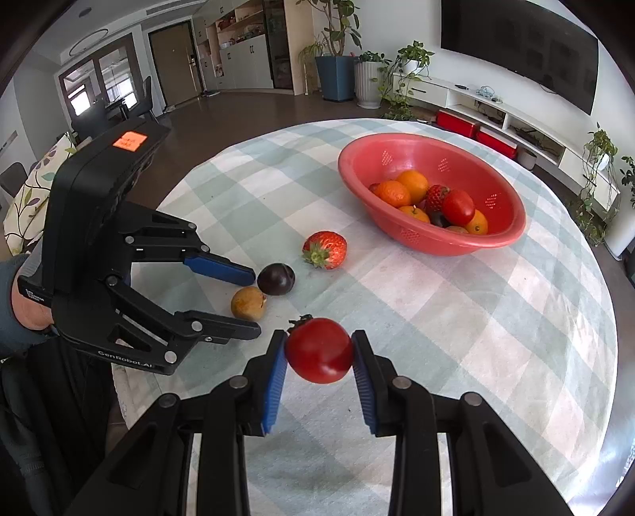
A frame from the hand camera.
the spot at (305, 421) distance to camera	14 centimetres
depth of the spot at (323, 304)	19 centimetres
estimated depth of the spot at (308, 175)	30 centimetres
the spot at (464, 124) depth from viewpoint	144 centimetres
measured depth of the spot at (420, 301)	18 centimetres
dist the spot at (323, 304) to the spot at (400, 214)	9 centimetres
